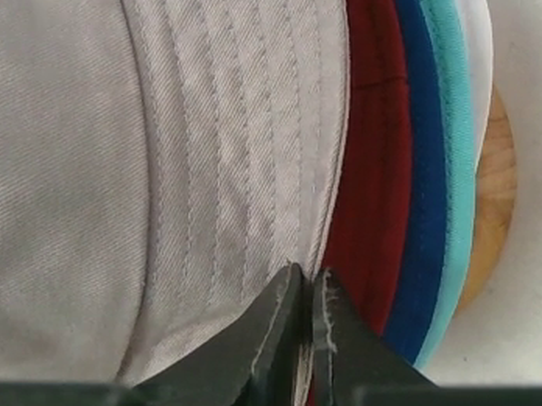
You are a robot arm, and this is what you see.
* **camera range gap the point at 285,355 over the point at 228,360:** 23 mm
* **camera range gap the point at 494,226 over the point at 158,349:** 84 mm
* **distance from the grey brim near 226,143 to the point at 494,226:** 138 mm
* **estimated depth of the grey brim near 226,143:** 160 mm
